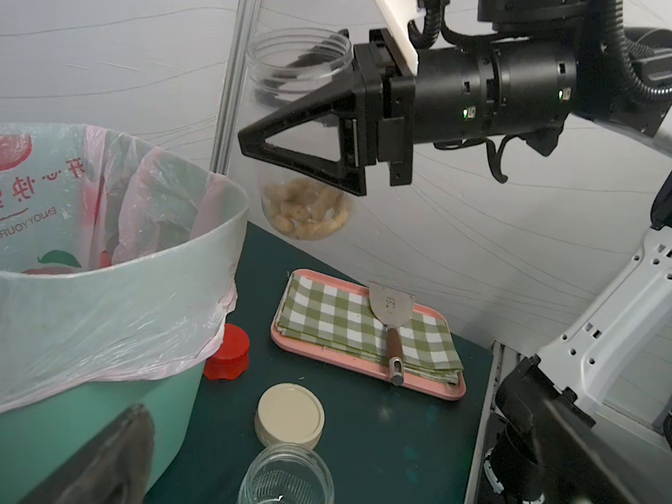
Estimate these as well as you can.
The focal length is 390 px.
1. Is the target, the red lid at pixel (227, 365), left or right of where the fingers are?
Left
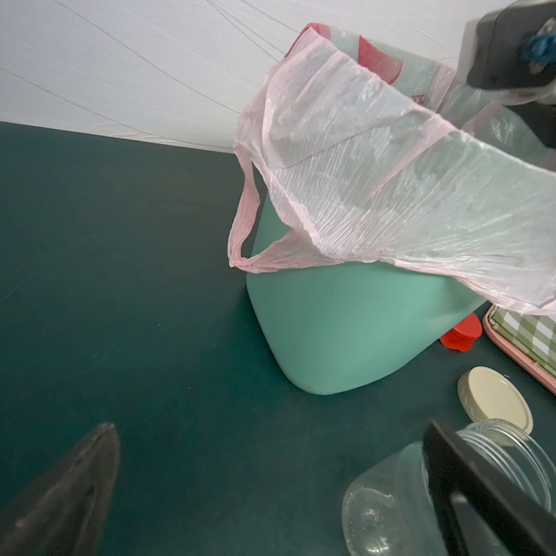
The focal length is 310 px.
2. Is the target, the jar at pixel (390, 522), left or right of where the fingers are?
Right
